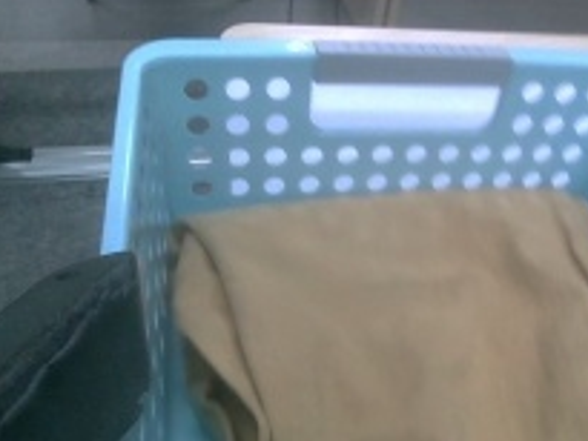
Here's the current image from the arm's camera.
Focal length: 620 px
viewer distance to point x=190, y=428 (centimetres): 21.4
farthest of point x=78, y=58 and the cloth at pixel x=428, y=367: point x=78, y=58
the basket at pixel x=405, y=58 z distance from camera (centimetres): 23.8
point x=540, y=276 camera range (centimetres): 23.8
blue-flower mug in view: no
